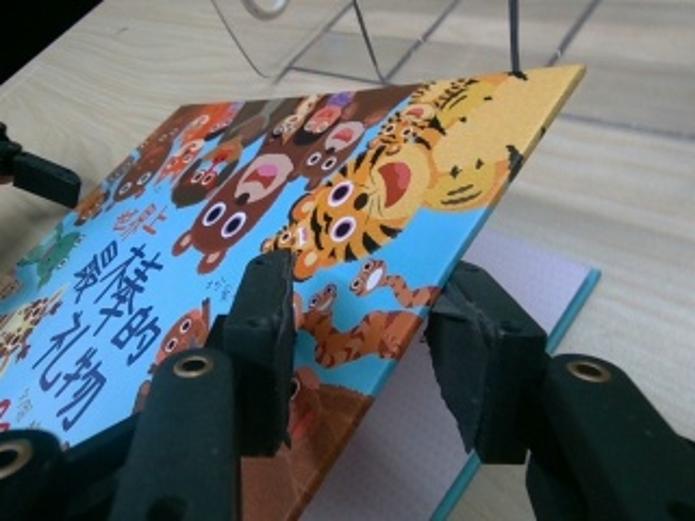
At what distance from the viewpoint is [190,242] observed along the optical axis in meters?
0.178

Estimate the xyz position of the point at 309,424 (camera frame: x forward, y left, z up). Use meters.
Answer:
(0.086, 0.007, -0.030)

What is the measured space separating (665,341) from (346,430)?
4.79 inches

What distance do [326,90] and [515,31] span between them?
0.120 m

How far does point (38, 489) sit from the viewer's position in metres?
0.049

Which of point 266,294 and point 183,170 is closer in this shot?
point 266,294

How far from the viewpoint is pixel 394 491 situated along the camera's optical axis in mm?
150

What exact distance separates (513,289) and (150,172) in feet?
0.605

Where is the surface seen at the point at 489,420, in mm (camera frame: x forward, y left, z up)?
(74, -22, -25)

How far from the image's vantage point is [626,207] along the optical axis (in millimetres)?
181

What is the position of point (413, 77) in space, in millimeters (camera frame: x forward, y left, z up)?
(262, -36, 101)

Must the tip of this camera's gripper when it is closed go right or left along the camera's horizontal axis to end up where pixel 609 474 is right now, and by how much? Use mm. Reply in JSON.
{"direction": "right", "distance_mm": 26}

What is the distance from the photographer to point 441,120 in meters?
0.127

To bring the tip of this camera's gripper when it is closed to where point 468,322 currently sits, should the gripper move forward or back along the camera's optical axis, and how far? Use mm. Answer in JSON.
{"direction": "back", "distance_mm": 34}

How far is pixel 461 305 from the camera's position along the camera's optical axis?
0.268 ft

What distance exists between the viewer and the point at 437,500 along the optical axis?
14.5 cm

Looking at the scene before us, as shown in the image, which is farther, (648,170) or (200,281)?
(648,170)

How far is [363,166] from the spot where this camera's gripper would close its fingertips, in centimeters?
4.4

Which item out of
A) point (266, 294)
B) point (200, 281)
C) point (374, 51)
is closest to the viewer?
point (266, 294)

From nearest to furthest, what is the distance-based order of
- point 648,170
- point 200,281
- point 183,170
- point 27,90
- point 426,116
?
point 426,116 < point 200,281 < point 648,170 < point 183,170 < point 27,90

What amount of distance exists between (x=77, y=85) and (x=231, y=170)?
1.026ft

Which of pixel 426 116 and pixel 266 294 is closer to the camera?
pixel 266 294

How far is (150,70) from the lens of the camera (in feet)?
1.235

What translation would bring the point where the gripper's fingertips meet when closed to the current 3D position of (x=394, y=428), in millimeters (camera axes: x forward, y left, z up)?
(48, -13, -51)

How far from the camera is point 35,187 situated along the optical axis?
0.278m

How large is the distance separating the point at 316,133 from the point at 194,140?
0.090 meters
